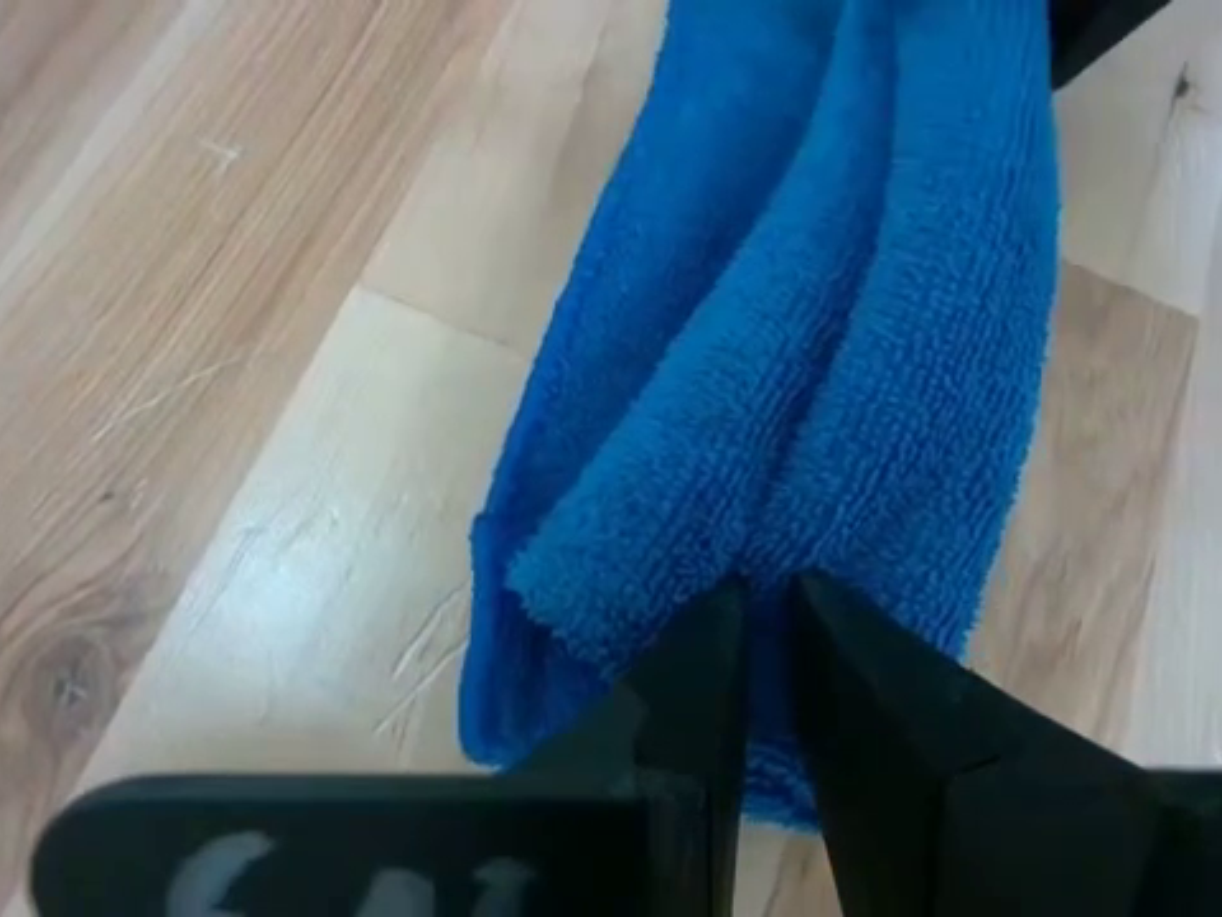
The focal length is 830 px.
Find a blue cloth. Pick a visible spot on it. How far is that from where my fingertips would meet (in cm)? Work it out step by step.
Where the fingertips would meet: pixel (758, 611), depth ≈ 11.0 cm
Blue cloth: pixel (772, 424), depth ≈ 10.4 cm
Forward = object depth − fingertip depth = 10.4 − 11.0 = -0.6 cm
Right of the fingertips ≈ 0.1 cm
Down from the fingertips ≈ -2.4 cm
Total distance = √(forward² + right² + down²) = √((-0.6)² + 0.1² + (-2.4)²) = 2.5 cm
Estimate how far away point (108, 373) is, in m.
0.112
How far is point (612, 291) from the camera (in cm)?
11.8
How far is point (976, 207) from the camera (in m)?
0.111
